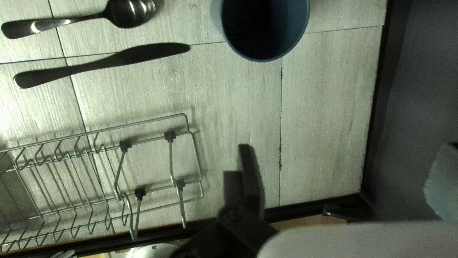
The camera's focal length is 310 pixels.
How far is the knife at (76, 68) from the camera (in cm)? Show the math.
Physical size ~ 23.4 cm
Endpoints: (15, 82), (185, 44)
Apparent size = sqrt((185 - 15)**2 + (82 - 44)**2) = 174 px
Distance = focal length * physical size / apparent size = 310 * 23.4 / 174 = 41.7 cm
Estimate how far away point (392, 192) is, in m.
0.558
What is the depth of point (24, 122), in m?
0.441
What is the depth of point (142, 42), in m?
0.420
